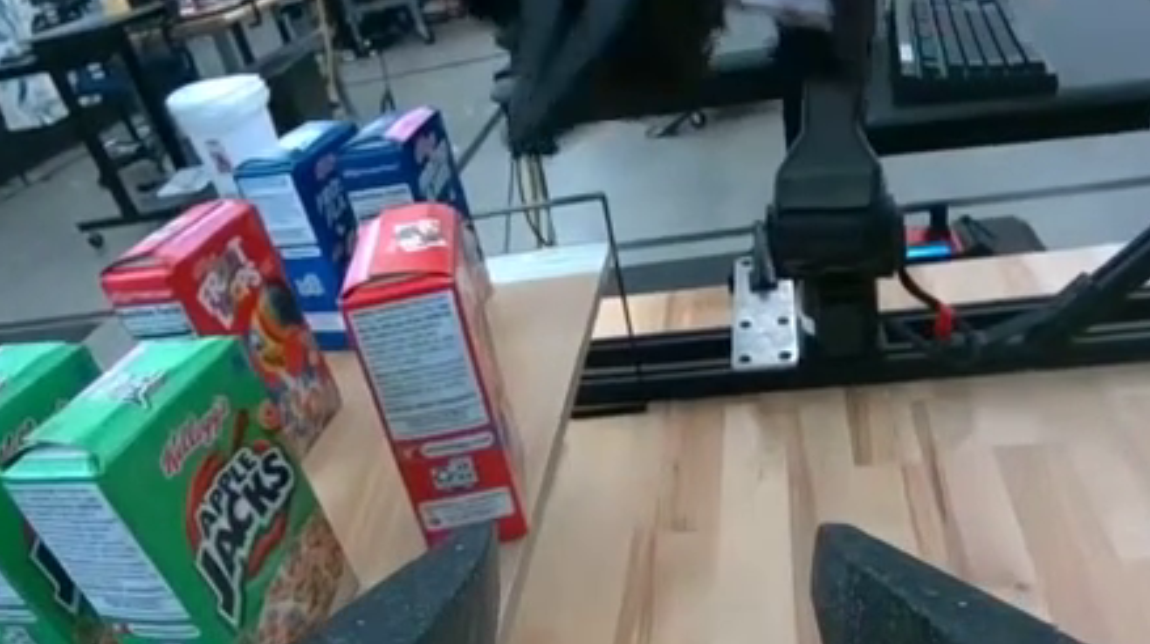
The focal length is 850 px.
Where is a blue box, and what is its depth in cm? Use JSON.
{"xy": [292, 189], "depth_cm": 46.7}
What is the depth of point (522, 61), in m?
0.305
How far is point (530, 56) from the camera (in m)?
0.304
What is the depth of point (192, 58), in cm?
428.7
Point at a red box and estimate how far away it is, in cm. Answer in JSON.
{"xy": [412, 294], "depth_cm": 28.8}
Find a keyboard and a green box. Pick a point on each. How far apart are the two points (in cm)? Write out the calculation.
Keyboard: pixel (967, 61), depth ≈ 90.9 cm
Green box: pixel (163, 493), depth ≈ 25.2 cm
Gap in the image plane ≈ 67.5 cm
Depth gap = 90.9 - 25.2 = 65.7 cm
Straight-line distance = √(gap in the image plane² + depth gap²) = √(67.5² + 65.7²) = 94.2 cm
